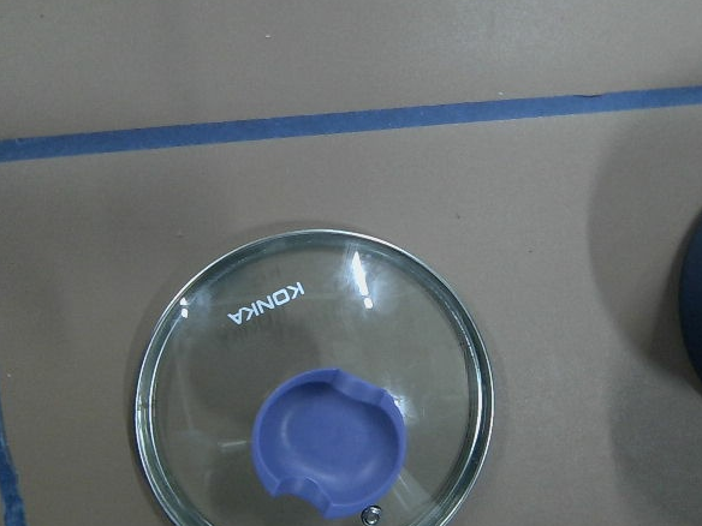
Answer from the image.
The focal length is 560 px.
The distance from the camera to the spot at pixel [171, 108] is 266 mm.
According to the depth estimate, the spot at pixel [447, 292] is 280 mm from the camera.
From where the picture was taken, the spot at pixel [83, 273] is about 263 mm away.
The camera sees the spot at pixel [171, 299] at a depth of 268 mm.
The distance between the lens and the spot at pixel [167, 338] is 267 mm.
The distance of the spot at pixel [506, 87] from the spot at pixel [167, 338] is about 208 mm.
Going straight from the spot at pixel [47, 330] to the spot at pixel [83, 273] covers 31 mm.
